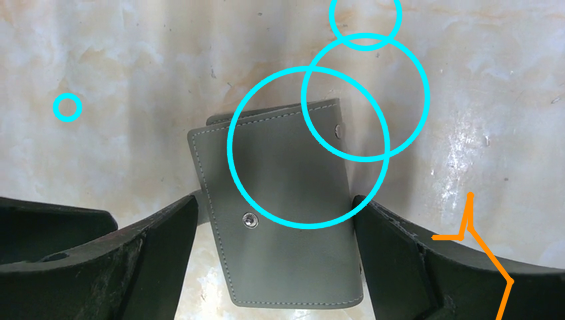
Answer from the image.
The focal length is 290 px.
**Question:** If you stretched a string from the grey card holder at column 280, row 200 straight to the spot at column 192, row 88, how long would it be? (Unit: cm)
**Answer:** approx. 8.3 cm

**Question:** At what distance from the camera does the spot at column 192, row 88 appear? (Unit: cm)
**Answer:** approx. 16.6 cm

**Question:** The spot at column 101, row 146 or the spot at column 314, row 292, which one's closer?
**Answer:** the spot at column 314, row 292

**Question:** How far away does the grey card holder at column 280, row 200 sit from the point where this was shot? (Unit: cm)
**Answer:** approx. 14.4 cm

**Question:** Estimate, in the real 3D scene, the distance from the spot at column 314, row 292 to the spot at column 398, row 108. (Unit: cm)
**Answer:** approx. 10.2 cm

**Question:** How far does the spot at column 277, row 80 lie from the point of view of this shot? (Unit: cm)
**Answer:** approx. 15.1 cm

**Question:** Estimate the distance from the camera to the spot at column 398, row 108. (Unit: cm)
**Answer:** approx. 13.7 cm

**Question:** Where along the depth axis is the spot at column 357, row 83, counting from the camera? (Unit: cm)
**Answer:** approx. 14.0 cm

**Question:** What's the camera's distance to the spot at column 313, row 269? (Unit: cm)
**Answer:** approx. 14.8 cm

